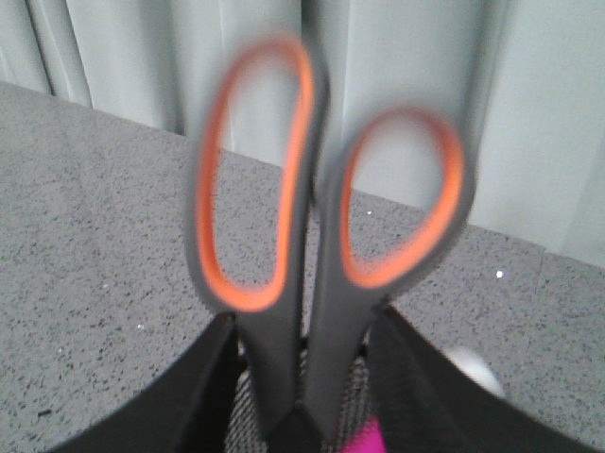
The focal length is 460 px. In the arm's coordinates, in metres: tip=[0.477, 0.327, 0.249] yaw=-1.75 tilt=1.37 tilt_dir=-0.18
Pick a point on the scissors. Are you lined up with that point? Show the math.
Scissors: pixel (297, 408)
Where the gripper would land, going straight down: (308, 342)
Gap right in the picture: about -0.003 m
Gap up in the picture: about -0.011 m
Picture right, in the arm's axes = (cos(yaw), sin(yaw)) = (cos(-1.75), sin(-1.75)) = (-0.178, -0.984)
Picture up, in the arm's axes = (-sin(yaw), cos(yaw)) = (0.984, -0.178)
Move = gap right * picture right + gap up * picture up = -0.003 * (-0.178, -0.984) + (-0.011) * (0.984, -0.178) = (-0.010, 0.005) m
New position = tip + move = (0.477, 0.327) + (-0.010, 0.005) = (0.467, 0.332) m
Length of the move = sqrt((-0.010)^2 + 0.005^2) = 0.011 m
Lined up (within 0.02 m)? 0.011 < 0.02, so yes
